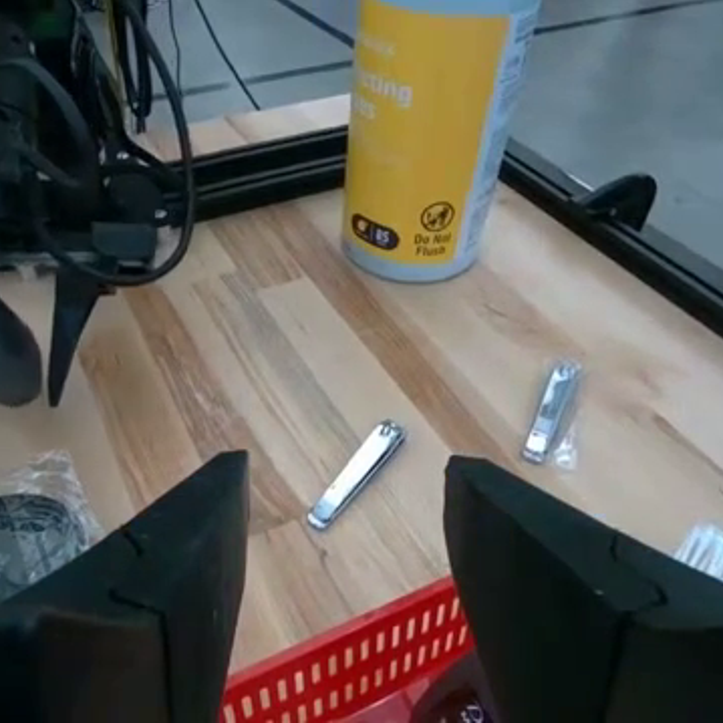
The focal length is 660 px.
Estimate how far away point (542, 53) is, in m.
3.244
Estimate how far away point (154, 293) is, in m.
0.478
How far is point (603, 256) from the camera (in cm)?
51.3
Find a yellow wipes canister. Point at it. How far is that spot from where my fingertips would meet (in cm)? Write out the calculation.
Where the fingertips would meet: pixel (347, 475), depth ≈ 10.9 cm
Yellow wipes canister: pixel (438, 45), depth ≈ 37.0 cm
Ahead = object depth - fingertip depth = 37.0 - 10.9 = 26.1 cm
Right of the fingertips ≈ 7.7 cm
Down from the fingertips ≈ -19.9 cm
Distance = sqrt(ahead^2 + right^2 + down^2) = sqrt(26.1^2 + 7.7^2 + (-19.9)^2) = 33.7 cm
